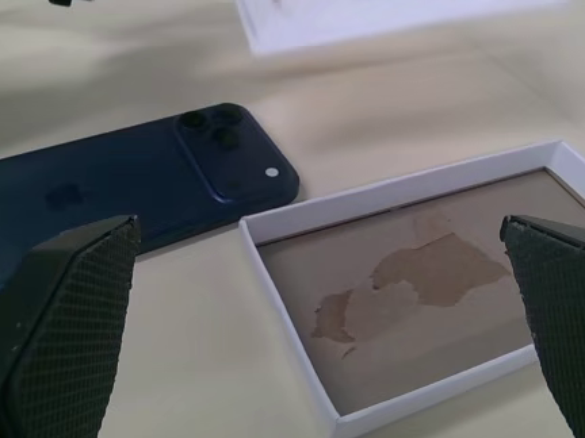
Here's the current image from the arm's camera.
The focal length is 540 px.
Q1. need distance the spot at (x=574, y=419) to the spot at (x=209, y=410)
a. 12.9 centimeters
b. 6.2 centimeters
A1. a. 12.9 centimeters

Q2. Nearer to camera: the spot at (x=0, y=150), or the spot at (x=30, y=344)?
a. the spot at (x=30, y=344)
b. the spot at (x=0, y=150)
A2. a. the spot at (x=30, y=344)

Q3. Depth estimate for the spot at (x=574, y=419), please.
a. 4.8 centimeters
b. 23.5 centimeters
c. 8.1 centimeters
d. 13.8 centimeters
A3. c. 8.1 centimeters

